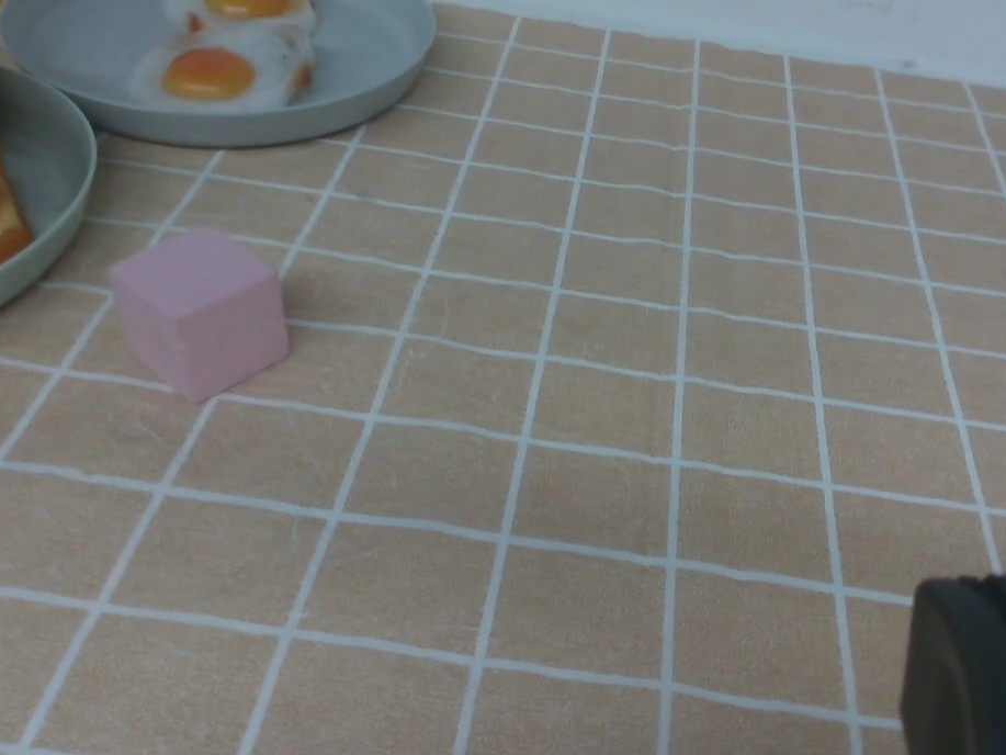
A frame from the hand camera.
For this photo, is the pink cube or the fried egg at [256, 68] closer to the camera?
the pink cube
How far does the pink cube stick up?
approx. 34 mm
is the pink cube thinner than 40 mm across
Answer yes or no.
no
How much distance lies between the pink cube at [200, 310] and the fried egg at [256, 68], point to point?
approx. 193 mm
